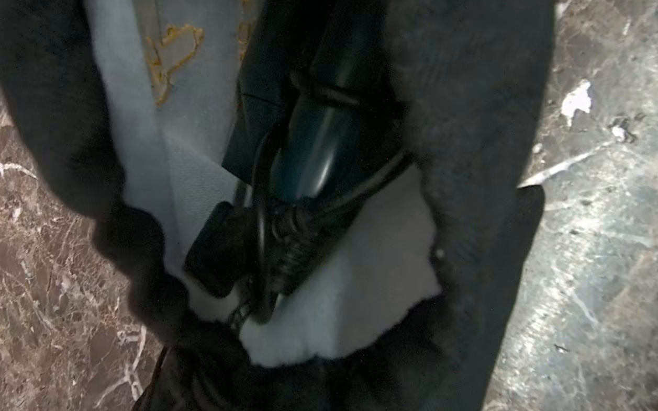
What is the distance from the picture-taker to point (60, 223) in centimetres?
27.1

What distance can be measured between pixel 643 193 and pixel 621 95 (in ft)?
0.146

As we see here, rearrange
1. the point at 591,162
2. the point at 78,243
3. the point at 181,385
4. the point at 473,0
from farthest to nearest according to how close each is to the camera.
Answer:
the point at 78,243 > the point at 591,162 > the point at 181,385 > the point at 473,0

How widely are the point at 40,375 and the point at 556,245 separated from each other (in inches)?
15.46

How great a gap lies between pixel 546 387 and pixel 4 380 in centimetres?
42.2

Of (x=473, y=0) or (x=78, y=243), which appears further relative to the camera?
(x=78, y=243)

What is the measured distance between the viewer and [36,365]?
28.3 centimetres

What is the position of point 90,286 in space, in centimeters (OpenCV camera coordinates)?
(-19.2, 6.1, 26.5)

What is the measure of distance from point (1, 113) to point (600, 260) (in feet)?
1.476

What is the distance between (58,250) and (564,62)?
1.206ft

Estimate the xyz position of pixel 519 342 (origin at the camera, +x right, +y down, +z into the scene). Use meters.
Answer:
(0.096, 0.066, 0.196)

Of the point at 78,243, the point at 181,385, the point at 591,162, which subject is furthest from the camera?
the point at 78,243

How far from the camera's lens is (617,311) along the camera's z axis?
187mm

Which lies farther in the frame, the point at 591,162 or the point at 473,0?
the point at 591,162

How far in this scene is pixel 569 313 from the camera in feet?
0.626

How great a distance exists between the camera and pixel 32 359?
28.4 centimetres

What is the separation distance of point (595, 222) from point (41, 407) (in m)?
0.419

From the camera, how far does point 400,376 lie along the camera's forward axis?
72mm

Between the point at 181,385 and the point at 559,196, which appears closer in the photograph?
the point at 181,385

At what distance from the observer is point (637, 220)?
0.183 metres

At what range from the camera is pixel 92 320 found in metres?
0.265

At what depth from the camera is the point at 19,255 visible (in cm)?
28.4

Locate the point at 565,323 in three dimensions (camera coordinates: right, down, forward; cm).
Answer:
(11.6, 5.4, 19.1)
